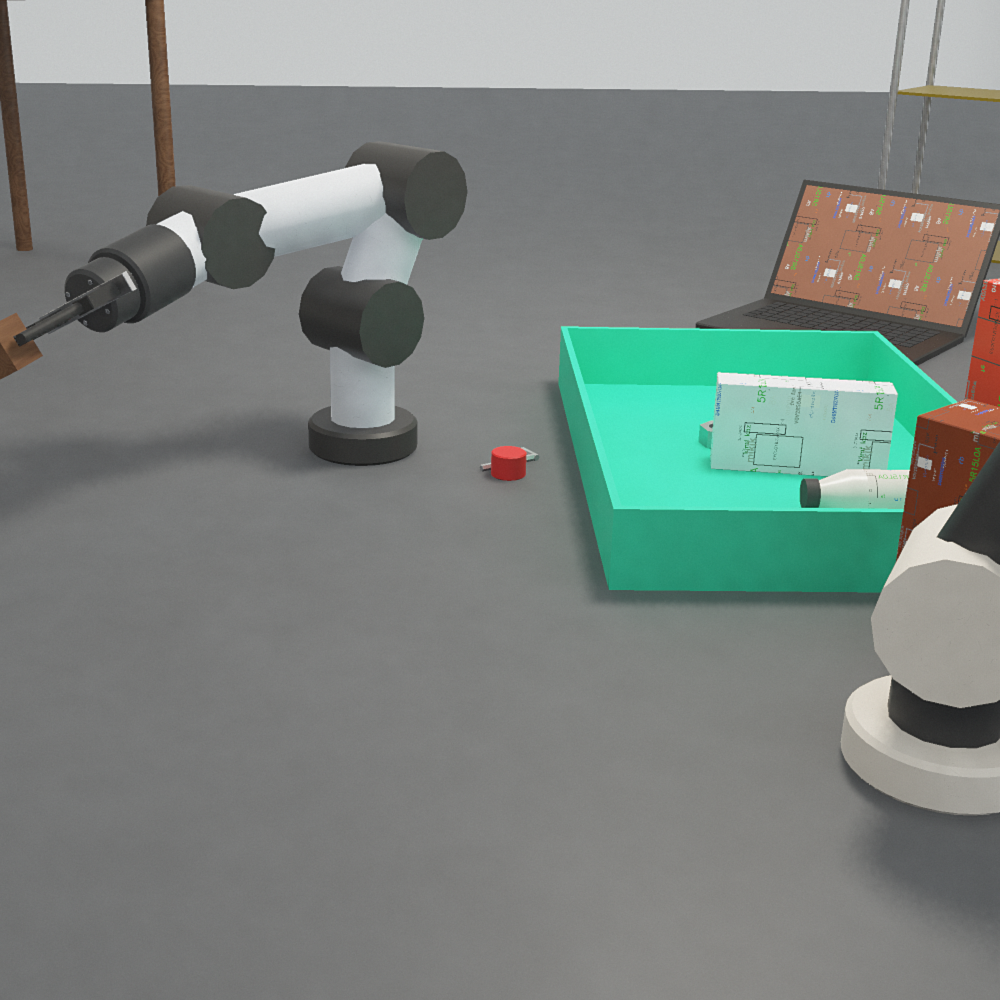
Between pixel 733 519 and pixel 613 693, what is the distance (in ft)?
0.724

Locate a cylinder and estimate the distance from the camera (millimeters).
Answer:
[508,463], 1381 millimeters

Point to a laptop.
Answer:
(877, 268)

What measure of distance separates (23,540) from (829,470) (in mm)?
802

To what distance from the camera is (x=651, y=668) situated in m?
1.028

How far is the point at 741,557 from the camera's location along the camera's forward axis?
114.7cm

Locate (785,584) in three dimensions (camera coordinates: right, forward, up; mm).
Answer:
(245, 1158, -73)

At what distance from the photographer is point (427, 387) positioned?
168.3 centimetres

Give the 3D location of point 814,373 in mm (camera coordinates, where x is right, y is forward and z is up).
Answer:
(398, 1708, 160)

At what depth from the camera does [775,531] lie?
1.139 metres

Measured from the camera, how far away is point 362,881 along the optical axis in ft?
2.569

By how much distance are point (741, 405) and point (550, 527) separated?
10.48 inches

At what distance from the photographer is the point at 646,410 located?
1609mm

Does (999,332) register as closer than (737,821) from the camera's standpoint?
No

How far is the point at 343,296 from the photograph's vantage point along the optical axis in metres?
1.375

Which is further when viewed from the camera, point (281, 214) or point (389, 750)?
point (281, 214)

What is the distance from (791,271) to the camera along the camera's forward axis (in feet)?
6.938

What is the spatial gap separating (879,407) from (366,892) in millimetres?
829

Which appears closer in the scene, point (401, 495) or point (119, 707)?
point (119, 707)
